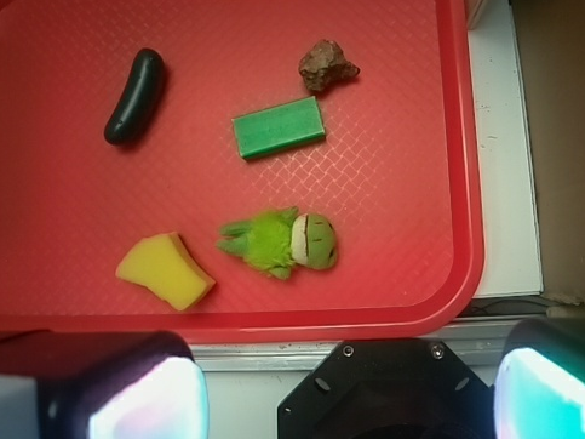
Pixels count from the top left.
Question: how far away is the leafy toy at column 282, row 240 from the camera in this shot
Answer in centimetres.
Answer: 26.0 centimetres

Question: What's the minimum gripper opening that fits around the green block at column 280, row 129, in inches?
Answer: 1.2 inches

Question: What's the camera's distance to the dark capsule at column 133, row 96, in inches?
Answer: 11.1 inches

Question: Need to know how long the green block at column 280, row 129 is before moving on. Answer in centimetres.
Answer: 6.1 centimetres

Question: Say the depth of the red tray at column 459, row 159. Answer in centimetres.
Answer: 28.5 centimetres

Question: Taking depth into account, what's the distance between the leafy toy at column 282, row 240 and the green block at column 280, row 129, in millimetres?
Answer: 79 millimetres

